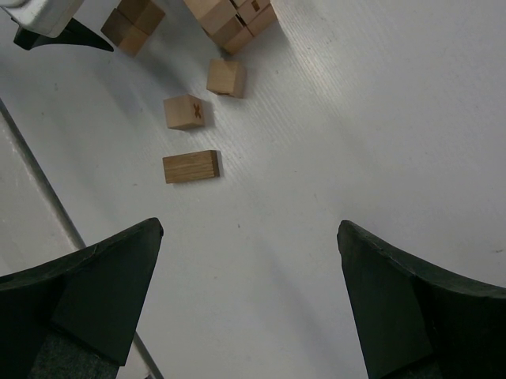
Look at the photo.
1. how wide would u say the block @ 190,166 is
About 3.0 cm.
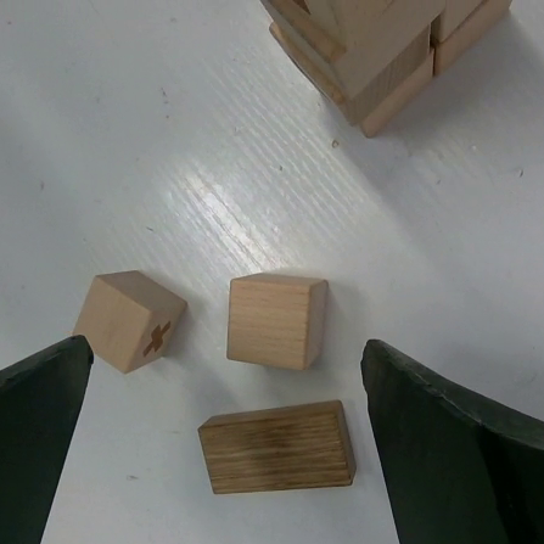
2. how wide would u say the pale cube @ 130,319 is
About 4.2 cm.
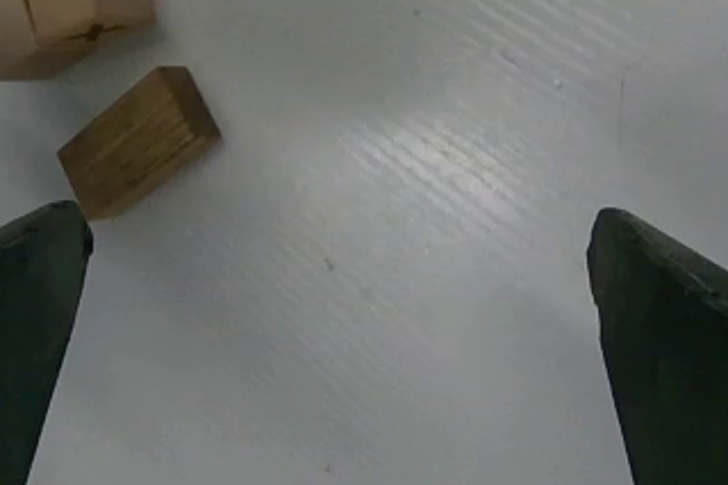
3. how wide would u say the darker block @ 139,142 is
About 3.4 cm.
